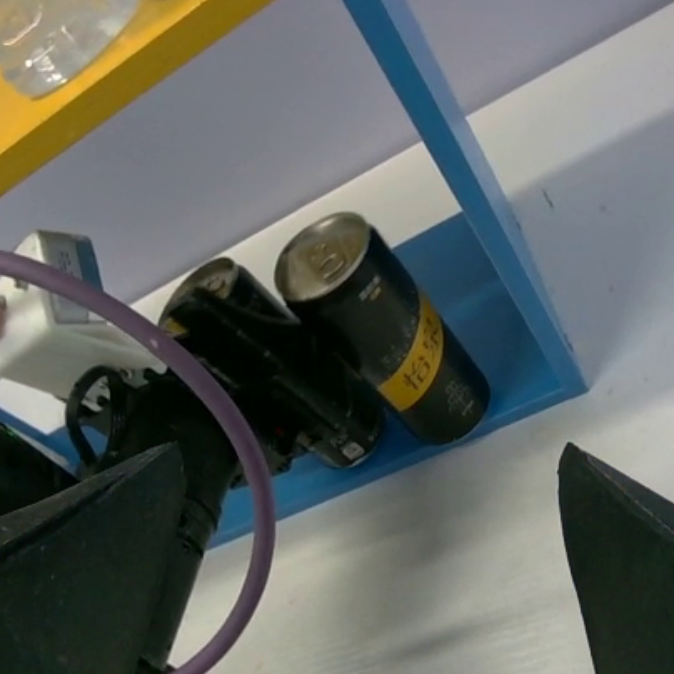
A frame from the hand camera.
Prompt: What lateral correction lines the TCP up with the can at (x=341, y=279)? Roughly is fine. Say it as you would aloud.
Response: left eighteen millimetres

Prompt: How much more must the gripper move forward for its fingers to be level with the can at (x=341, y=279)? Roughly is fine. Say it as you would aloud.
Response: one hundred forty-one millimetres

